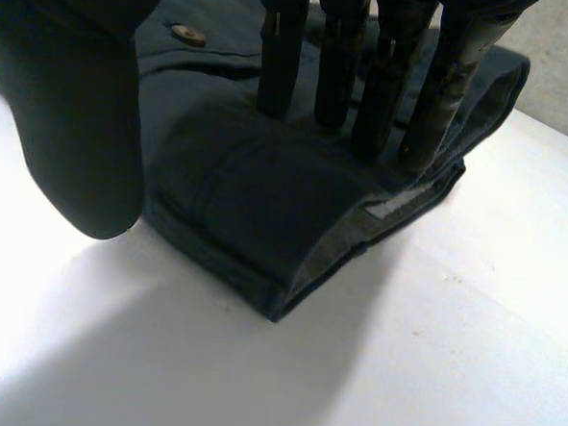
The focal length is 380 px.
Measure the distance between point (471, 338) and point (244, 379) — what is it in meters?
0.099

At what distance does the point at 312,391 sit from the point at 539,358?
109 millimetres

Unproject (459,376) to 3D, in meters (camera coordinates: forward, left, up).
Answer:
(0.140, -0.065, -0.060)

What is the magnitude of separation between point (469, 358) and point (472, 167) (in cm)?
20.1

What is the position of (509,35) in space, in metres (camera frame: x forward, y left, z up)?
(0.580, -0.346, 0.273)

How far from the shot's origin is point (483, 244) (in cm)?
21.8

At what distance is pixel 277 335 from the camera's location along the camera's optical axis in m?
0.128

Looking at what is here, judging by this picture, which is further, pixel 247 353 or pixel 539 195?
pixel 539 195

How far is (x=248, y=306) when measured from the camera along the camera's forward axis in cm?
13.1

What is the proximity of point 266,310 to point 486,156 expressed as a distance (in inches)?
11.85

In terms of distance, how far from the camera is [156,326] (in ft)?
0.375

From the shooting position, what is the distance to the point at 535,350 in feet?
0.540

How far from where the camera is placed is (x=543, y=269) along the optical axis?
22.0cm

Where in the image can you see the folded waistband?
(262, 204)

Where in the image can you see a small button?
[186,33]

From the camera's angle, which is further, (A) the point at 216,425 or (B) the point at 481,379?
(B) the point at 481,379

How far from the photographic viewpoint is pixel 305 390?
0.384ft

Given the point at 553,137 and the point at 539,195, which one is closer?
the point at 539,195

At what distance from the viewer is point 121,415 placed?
9.5 centimetres
